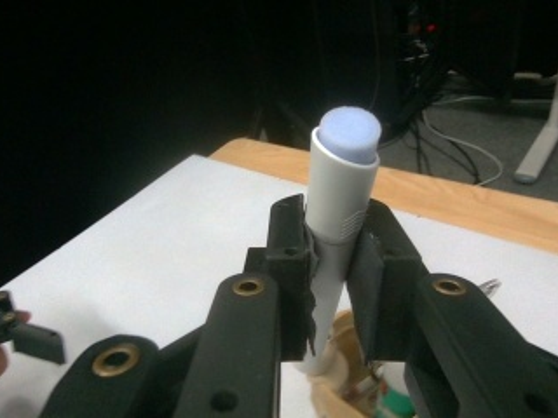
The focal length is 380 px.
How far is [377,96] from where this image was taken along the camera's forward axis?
1.544 m

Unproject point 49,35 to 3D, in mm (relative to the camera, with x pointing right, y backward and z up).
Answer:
(-557, -927, 422)

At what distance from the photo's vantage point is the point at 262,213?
47.5 cm

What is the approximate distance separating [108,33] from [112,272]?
2.793ft

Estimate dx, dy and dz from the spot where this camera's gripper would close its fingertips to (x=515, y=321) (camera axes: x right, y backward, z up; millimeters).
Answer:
(173, -177, -79)

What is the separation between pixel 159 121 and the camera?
122.5cm

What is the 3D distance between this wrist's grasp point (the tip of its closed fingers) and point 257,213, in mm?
368

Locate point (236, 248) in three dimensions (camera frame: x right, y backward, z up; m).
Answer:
(-0.049, -0.436, -0.045)

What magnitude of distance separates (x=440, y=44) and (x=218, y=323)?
6.652 feet

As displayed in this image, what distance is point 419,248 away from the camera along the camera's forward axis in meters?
0.370

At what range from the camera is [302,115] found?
1.657m

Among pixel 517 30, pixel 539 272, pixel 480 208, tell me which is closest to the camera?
pixel 539 272

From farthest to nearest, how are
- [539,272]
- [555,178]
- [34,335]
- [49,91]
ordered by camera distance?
[555,178], [49,91], [539,272], [34,335]

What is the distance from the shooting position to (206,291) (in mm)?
394

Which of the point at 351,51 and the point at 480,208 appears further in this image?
the point at 351,51

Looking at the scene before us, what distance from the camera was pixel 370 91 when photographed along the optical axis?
1539mm

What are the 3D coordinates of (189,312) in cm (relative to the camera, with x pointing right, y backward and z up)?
(-8.9, -37.7, -10.3)

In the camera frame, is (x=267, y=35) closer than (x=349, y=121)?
No

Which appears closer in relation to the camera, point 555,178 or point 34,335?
point 34,335

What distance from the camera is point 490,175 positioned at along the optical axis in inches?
53.27

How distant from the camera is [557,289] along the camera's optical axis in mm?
300

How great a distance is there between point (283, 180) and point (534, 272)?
30.9 centimetres

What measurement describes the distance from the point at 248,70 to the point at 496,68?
1050mm

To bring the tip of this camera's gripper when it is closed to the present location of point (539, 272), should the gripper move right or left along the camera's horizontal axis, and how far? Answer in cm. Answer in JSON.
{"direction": "right", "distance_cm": 21.1}

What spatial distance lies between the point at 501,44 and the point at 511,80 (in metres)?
0.163

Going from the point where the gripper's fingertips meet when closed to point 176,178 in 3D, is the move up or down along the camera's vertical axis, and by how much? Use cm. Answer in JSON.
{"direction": "up", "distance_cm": 5.6}

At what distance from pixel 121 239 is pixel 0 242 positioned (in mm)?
624
